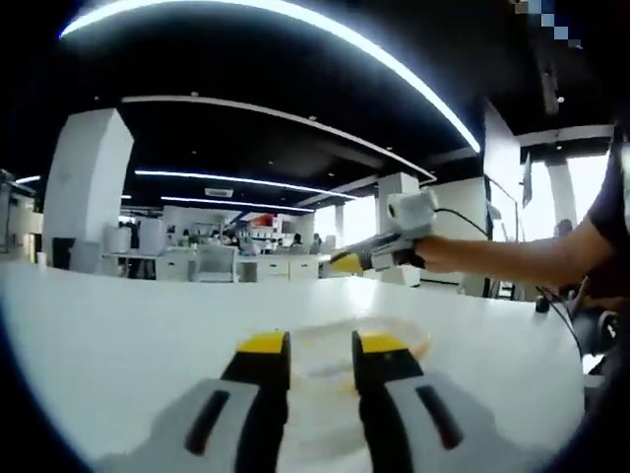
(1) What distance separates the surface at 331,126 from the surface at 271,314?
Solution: 10.7 ft.
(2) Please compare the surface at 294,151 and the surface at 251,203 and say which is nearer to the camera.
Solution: The surface at 294,151.
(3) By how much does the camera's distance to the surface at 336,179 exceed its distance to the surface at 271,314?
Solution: 16.2 ft.
